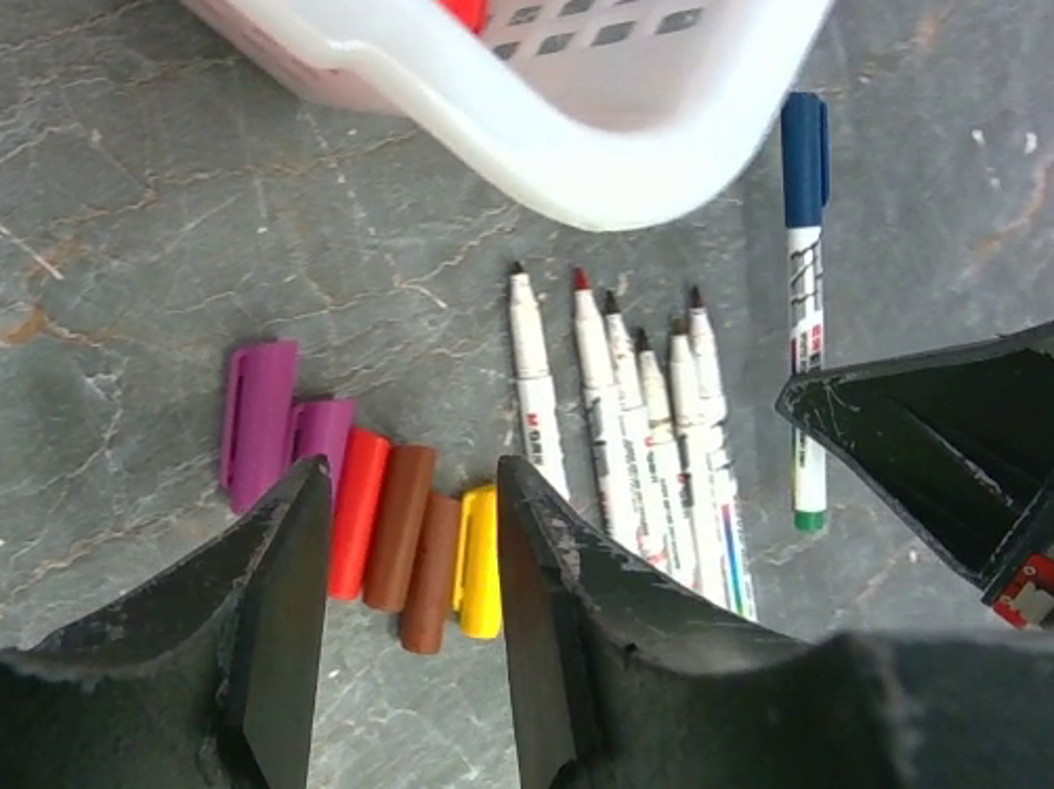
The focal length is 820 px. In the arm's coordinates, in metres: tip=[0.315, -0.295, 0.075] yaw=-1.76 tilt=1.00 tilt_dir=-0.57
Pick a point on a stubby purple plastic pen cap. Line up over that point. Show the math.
Stubby purple plastic pen cap: pixel (255, 443)
Where the gripper would land: (304, 453)
Gap right in the image ≈ -0.012 m
Gap up in the image ≈ 0.003 m
Image right, in the arm's axes = (cos(yaw), sin(yaw)) = (cos(-1.76), sin(-1.76)) = (-0.188, -0.982)
Image up, in the arm's axes = (-sin(yaw), cos(yaw)) = (0.982, -0.188)
Move = gap right × image right + gap up × image up = -0.012 × (-0.188, -0.982) + 0.003 × (0.982, -0.188) = (0.005, 0.011) m
Target = tip + move = (0.315, -0.295) + (0.005, 0.011) = (0.320, -0.284) m
Distance to move = √(0.005² + 0.011²) = 0.012 m
Lined up already (within 0.02 m)? 0.012 < 0.02, so yes
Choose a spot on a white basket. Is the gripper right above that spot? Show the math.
White basket: pixel (651, 32)
Where the gripper would land: (304, 453)
Gap right in the image ≈ 0.033 m
Gap up in the image ≈ 0.078 m
Image right, in the arm's axes = (cos(yaw), sin(yaw)) = (cos(-1.76), sin(-1.76)) = (-0.188, -0.982)
Image up, in the arm's axes = (-sin(yaw), cos(yaw)) = (0.982, -0.188)
Move = gap right × image right + gap up × image up = 0.033 × (-0.188, -0.982) + 0.078 × (0.982, -0.188) = (0.070, -0.047) m
Target = tip + move = (0.315, -0.295) + (0.070, -0.047) = (0.385, -0.342) m
Distance to move = √(0.070² + (-0.047)²) = 0.084 m
Lined up (within 0.02 m)? 0.084 ≥ 0.02, so no
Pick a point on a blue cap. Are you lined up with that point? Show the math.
Blue cap: pixel (805, 143)
Where the gripper would land: (304, 453)
Gap right in the image ≈ 0.154 m
Gap up in the image ≈ 0.090 m
Image right, in the arm's axes = (cos(yaw), sin(yaw)) = (cos(-1.76), sin(-1.76)) = (-0.188, -0.982)
Image up, in the arm's axes = (-sin(yaw), cos(yaw)) = (0.982, -0.188)
Move = gap right × image right + gap up × image up = 0.154 × (-0.188, -0.982) + 0.090 × (0.982, -0.188) = (0.059, -0.168) m
Target = tip + move = (0.315, -0.295) + (0.059, -0.168) = (0.374, -0.463) m
Distance to move = √(0.059² + (-0.168)²) = 0.178 m
Lined up (within 0.02 m)? 0.178 ≥ 0.02, so no
